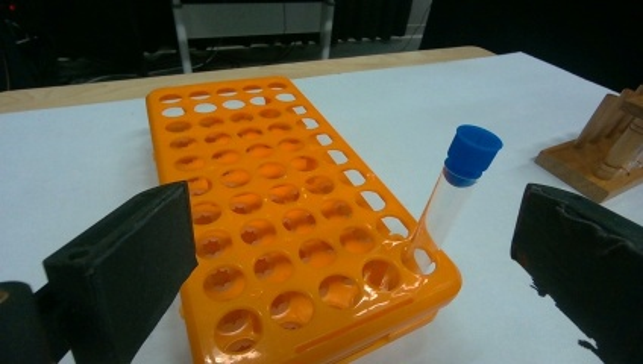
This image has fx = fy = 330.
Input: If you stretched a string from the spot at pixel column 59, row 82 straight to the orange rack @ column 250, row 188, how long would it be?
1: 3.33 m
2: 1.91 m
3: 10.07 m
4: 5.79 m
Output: 2
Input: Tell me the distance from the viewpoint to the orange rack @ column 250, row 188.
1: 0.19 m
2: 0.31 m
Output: 1
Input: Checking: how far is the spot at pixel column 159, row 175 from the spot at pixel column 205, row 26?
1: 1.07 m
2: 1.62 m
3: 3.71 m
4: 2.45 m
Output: 2
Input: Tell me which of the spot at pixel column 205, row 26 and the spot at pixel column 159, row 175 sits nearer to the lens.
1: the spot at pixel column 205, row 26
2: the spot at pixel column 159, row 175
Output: 2
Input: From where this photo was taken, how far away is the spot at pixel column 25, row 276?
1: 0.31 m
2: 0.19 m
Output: 2
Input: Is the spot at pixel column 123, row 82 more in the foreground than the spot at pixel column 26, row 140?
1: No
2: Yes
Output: 1
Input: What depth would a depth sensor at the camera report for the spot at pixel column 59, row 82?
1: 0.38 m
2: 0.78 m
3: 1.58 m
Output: 3
